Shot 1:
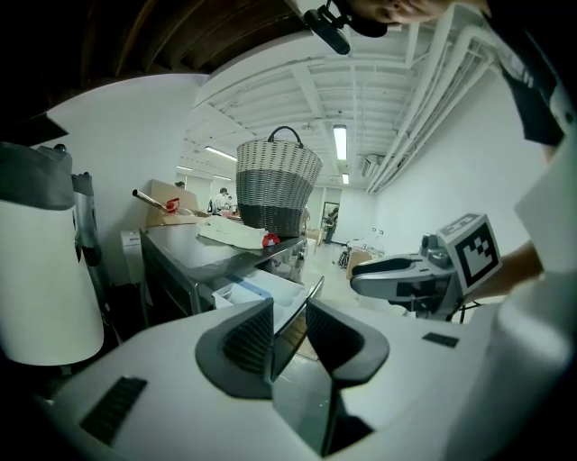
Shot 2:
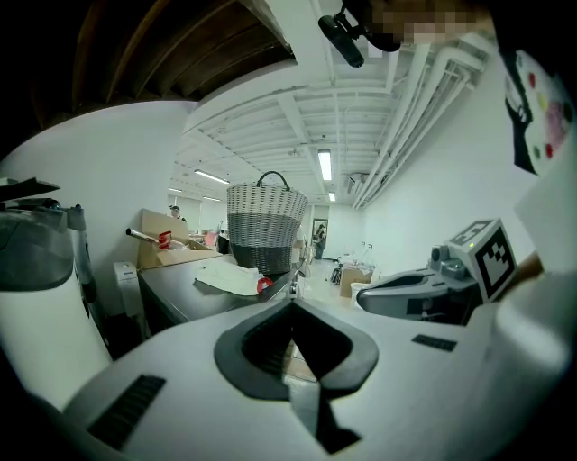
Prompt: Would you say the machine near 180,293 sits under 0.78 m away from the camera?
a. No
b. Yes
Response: b

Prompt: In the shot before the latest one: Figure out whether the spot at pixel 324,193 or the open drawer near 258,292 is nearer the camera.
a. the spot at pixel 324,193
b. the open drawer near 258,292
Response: b

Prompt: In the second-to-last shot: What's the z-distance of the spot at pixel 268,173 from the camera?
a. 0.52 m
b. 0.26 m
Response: a

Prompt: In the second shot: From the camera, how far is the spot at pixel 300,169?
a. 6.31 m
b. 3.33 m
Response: b

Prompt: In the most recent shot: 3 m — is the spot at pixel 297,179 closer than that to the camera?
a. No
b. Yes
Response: a

